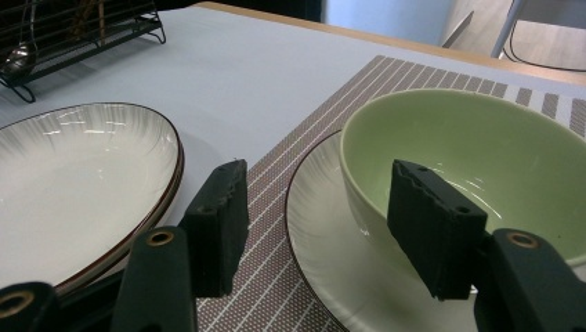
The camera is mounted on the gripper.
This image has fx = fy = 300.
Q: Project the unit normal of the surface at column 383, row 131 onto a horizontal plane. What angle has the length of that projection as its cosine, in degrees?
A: 22 deg
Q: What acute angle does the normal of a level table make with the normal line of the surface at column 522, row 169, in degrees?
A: 69 deg
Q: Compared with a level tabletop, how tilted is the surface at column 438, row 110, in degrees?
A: 65 deg
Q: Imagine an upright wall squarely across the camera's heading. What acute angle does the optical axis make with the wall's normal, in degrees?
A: 44 deg
